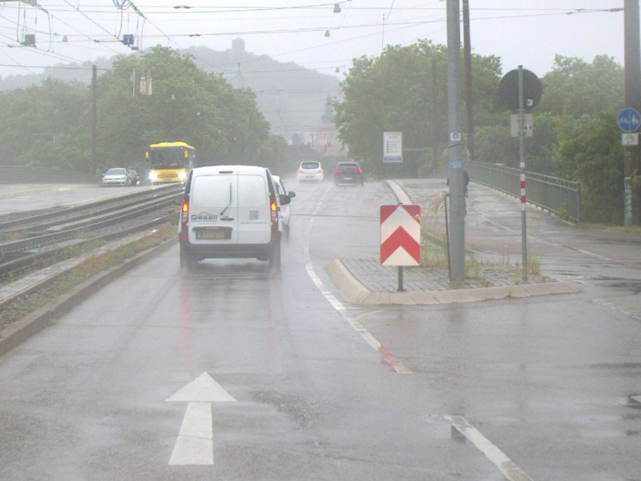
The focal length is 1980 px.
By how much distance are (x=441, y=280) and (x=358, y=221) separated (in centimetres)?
126

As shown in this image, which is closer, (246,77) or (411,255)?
(411,255)

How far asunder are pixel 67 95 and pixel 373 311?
205 inches

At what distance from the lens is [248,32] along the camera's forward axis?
2656cm

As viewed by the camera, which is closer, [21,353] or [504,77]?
[21,353]

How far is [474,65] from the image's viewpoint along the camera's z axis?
26716 mm

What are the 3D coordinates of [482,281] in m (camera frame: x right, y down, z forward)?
(2.19, 0.55, 26.94)

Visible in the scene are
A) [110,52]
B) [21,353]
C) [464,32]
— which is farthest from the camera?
[110,52]

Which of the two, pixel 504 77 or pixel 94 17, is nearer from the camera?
pixel 504 77

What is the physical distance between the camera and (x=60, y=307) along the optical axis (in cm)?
2177

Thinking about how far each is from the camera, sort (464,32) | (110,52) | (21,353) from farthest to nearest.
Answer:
(110,52)
(464,32)
(21,353)

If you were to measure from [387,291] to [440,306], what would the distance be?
0.69 meters

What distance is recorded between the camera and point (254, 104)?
24761mm

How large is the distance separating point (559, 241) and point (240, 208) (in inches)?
369

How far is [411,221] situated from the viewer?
24.8 metres

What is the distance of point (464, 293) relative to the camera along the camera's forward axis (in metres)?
24.9

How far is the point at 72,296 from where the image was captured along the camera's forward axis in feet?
77.1

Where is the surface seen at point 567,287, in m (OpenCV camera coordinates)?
(3.29, 0.63, 26.64)

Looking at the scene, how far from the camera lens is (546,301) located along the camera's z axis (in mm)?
24694

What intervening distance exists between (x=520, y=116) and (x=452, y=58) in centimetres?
111

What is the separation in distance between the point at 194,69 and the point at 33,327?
6830 millimetres

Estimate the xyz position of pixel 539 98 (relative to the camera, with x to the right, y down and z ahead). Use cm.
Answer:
(301, -194, 2746)

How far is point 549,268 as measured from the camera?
29253mm
